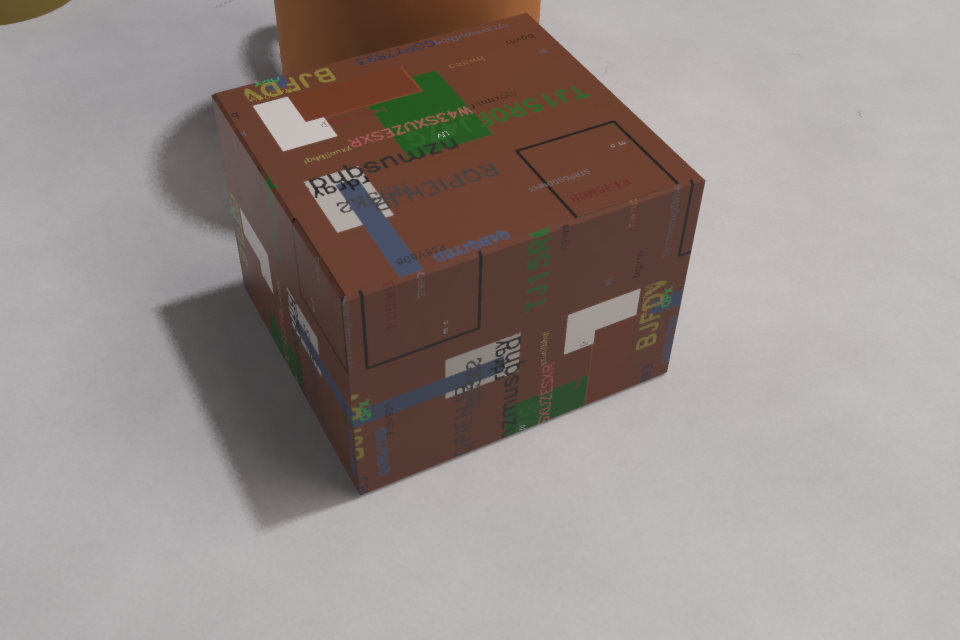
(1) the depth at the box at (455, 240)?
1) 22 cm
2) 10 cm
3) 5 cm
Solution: 1)
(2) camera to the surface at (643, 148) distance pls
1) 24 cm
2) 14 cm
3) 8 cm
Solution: 1)
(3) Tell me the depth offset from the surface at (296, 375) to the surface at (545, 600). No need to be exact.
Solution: -4 cm
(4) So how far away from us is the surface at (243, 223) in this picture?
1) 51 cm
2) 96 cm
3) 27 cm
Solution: 3)
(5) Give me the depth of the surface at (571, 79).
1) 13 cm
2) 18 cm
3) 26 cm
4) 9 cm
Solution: 3)
